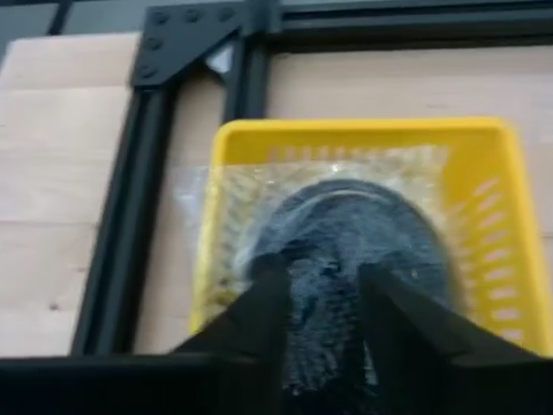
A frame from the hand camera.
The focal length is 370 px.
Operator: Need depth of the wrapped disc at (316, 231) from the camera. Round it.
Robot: 0.12 m.
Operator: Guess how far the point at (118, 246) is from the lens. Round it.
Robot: 0.18 m.
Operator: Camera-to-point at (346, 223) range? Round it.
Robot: 0.12 m.
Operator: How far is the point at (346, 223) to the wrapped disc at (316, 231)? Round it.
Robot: 0.01 m.
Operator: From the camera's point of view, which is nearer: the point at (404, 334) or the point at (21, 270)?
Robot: The point at (404, 334).
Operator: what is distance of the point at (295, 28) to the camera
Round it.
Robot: 0.21 m.
